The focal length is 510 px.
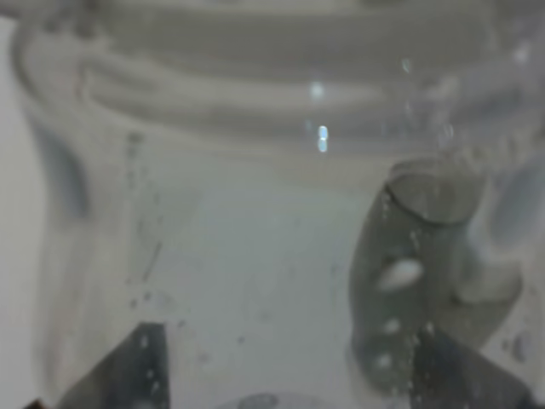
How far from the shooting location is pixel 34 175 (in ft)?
1.096

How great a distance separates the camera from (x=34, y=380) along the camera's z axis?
233 mm

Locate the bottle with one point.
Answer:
(255,212)
